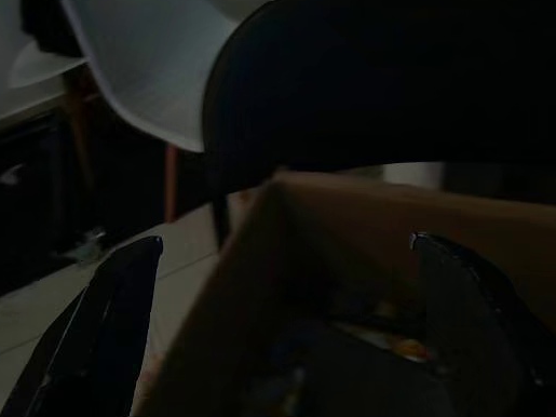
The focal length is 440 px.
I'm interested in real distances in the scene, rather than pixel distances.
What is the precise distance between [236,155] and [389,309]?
25.0 centimetres

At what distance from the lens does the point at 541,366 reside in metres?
0.070

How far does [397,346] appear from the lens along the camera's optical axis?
47.9 centimetres

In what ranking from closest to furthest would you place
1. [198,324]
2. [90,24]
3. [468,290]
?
[468,290] < [198,324] < [90,24]

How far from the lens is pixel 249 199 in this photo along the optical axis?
0.449 metres

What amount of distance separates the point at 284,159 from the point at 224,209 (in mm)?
97

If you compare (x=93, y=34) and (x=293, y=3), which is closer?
(x=293, y=3)

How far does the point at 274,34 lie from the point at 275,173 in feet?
0.465

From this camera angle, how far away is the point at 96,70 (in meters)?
0.921

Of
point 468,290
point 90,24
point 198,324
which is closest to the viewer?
point 468,290

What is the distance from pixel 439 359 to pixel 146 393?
0.957 feet

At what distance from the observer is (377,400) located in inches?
12.75

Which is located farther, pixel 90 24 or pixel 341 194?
pixel 90 24

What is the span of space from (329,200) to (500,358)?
1.222ft

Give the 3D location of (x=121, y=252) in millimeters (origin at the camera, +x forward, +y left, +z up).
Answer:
(95, 35, -10)

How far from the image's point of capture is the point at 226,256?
0.409m

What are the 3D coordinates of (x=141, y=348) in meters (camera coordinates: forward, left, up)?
(0.093, 0.029, -0.030)

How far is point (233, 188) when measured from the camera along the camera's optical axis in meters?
0.482

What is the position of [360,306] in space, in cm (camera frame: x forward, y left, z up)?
(52.4, -9.6, -11.5)

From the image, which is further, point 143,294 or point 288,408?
point 288,408

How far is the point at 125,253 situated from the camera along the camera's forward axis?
9.5 centimetres

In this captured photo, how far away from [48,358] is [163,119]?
90.3cm

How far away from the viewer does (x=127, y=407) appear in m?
0.083
